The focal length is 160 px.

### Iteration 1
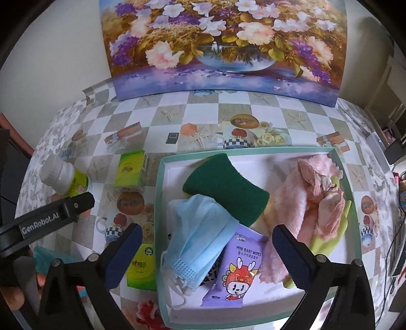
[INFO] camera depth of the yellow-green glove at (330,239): 127 mm.
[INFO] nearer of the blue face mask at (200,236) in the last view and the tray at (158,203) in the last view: The blue face mask.
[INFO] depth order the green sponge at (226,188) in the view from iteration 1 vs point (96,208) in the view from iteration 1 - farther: Point (96,208) in the view from iteration 1.

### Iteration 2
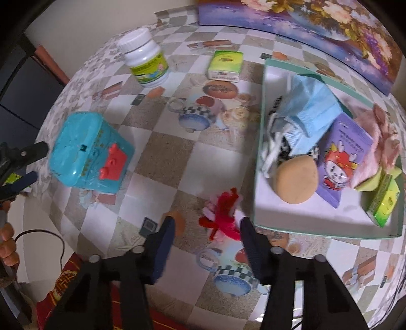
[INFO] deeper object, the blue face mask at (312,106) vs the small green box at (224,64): The small green box.
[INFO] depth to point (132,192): 182 mm.
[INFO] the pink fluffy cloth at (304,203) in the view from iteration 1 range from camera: 150 mm.

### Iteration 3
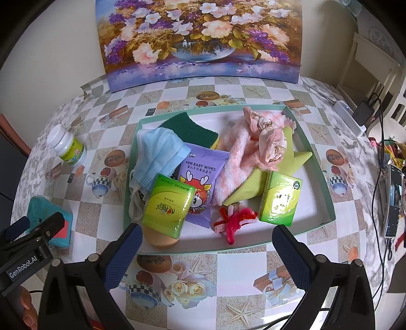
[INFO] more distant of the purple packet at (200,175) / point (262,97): Point (262,97).
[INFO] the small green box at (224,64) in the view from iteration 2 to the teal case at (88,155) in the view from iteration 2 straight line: 210 mm.
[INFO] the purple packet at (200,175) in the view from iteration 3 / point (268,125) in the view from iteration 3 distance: 109 mm.
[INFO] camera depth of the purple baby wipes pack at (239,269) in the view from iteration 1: 142 mm.
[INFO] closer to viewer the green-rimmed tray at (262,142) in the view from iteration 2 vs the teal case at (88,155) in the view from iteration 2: The teal case.
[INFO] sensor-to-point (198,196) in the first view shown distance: 151 mm.
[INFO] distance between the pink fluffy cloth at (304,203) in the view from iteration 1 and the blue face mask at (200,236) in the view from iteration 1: 121 mm.
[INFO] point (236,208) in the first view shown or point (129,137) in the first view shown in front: Point (236,208) in the first view shown.
